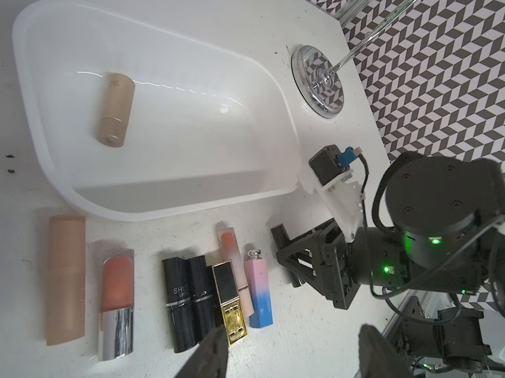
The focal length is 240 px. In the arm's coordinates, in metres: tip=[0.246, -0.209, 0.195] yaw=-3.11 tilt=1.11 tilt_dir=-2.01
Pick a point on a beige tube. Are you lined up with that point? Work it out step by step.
Beige tube: at (67, 228)
Spot straight below the gripper: (145, 327)
Offset right in the image ~ -0.075 m
Offset up in the image ~ 0.064 m
Image right, in the arm's axes = (cos(yaw), sin(yaw)) = (cos(-3.11), sin(-3.11)) = (-1.000, -0.032)
Image up, in the arm's axes = (-sin(yaw), cos(yaw)) = (0.032, -1.000)
Move = offset right * image right + offset up * image up = -0.075 * (-1.000, -0.032) + 0.064 * (0.032, -1.000) = (0.077, -0.062) m
Goal = tip + move = (0.246, -0.209) + (0.077, -0.062) = (0.323, -0.271) m
Length of the move = sqrt(0.077**2 + (-0.062)**2) = 0.099 m
Lined up (within 0.02 m)? 0.099 >= 0.02, so no
